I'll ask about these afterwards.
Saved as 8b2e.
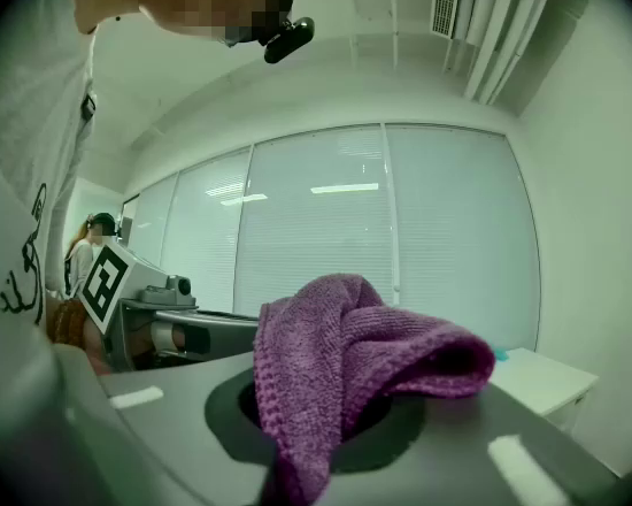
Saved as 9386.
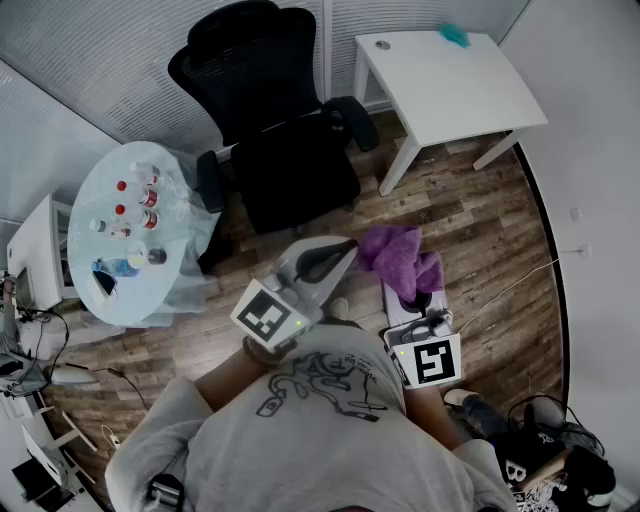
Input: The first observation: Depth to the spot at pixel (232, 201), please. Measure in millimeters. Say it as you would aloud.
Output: one thousand three hundred seventy-four millimetres
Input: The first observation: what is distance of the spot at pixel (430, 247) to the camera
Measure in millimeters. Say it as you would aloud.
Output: nine hundred twenty-four millimetres
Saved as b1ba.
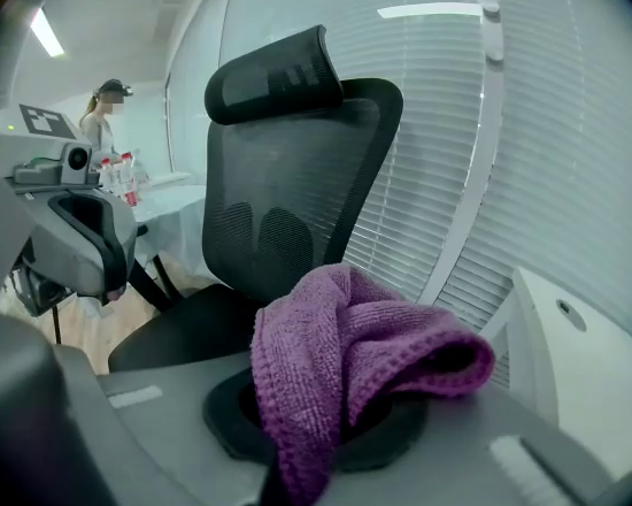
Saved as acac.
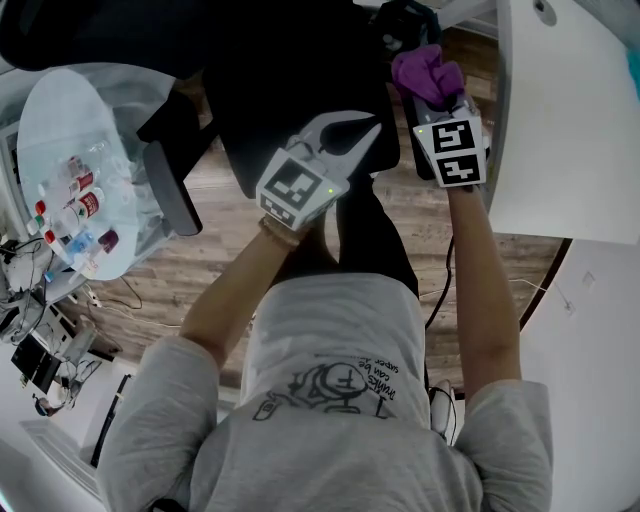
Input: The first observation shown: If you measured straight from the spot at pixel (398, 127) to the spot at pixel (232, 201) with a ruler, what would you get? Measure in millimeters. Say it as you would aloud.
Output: one thousand four hundred sixty millimetres
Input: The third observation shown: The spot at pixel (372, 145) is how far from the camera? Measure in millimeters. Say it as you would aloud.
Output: two hundred forty-six millimetres
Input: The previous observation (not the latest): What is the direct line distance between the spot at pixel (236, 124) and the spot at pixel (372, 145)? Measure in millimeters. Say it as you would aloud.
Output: three hundred seventy-four millimetres
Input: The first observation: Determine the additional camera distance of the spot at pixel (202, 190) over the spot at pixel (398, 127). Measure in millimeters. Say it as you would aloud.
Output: four hundred fifty-one millimetres
